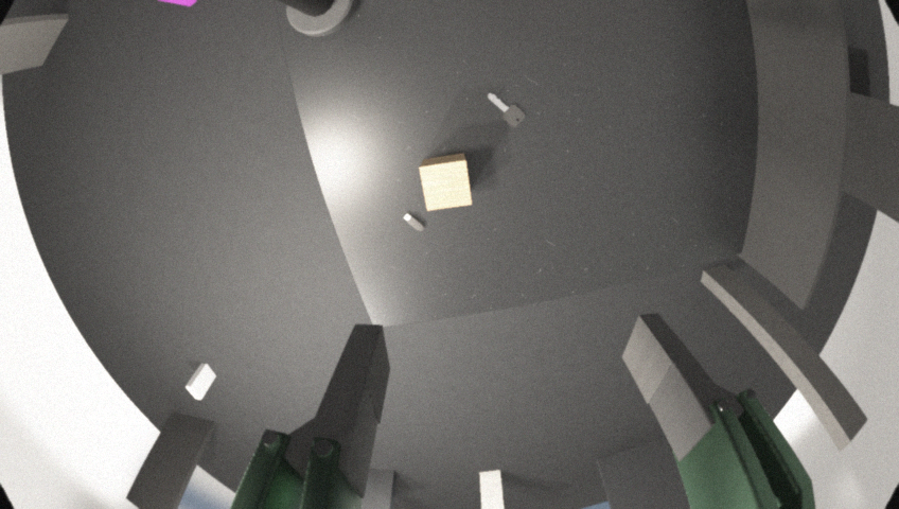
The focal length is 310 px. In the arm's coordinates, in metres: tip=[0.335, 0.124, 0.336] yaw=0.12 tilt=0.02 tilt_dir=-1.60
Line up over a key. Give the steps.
Key: pixel (508, 111)
Where the gripper would land: (470, 168)
Gap right in the picture: about 0.046 m
Gap up in the picture: about 0.075 m
Picture right, in the arm's axes = (cos(yaw), sin(yaw)) = (cos(0.12), sin(0.12)) = (0.993, 0.120)
Picture up, in the arm's axes = (-sin(yaw), cos(yaw)) = (-0.120, 0.993)
Move = gap right * picture right + gap up * picture up = 0.046 * (0.993, 0.120) + 0.075 * (-0.120, 0.993) = (0.037, 0.080) m
Target = tip + move = (0.335, 0.124) + (0.037, 0.080) = (0.372, 0.204) m
Distance to move = sqrt(0.037^2 + 0.080^2) = 0.088 m
Lined up already (within 0.02 m)? 0.088 >= 0.02, so no
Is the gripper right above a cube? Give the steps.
Cube: pixel (445, 181)
Where the gripper would land: (470, 168)
Gap right in the picture: about -0.031 m
Gap up in the picture: about -0.003 m
Picture right, in the arm's axes = (cos(yaw), sin(yaw)) = (cos(0.12), sin(0.12)) = (0.993, 0.120)
Picture up, in the arm's axes = (-sin(yaw), cos(yaw)) = (-0.120, 0.993)
Move = gap right * picture right + gap up * picture up = -0.031 * (0.993, 0.120) + (-0.003) * (-0.120, 0.993) = (-0.030, -0.007) m
Target = tip + move = (0.335, 0.124) + (-0.030, -0.007) = (0.305, 0.117) m
Distance to move = sqrt((-0.030)^2 + (-0.007)^2) = 0.031 m
Lined up (within 0.02 m)? 0.031 >= 0.02, so no
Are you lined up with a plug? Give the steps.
Plug: pixel (413, 222)
Where the gripper would land: (470, 168)
Gap right in the picture: about -0.075 m
Gap up in the picture: about -0.070 m
Picture right, in the arm's axes = (cos(yaw), sin(yaw)) = (cos(0.12), sin(0.12)) = (0.993, 0.120)
Picture up, in the arm's axes = (-sin(yaw), cos(yaw)) = (-0.120, 0.993)
Move = gap right * picture right + gap up * picture up = -0.075 * (0.993, 0.120) + (-0.070) * (-0.120, 0.993) = (-0.066, -0.079) m
Target = tip + move = (0.335, 0.124) + (-0.066, -0.079) = (0.269, 0.045) m
Distance to move = sqrt((-0.066)^2 + (-0.079)^2) = 0.103 m
Lined up (within 0.02 m)? 0.103 >= 0.02, so no
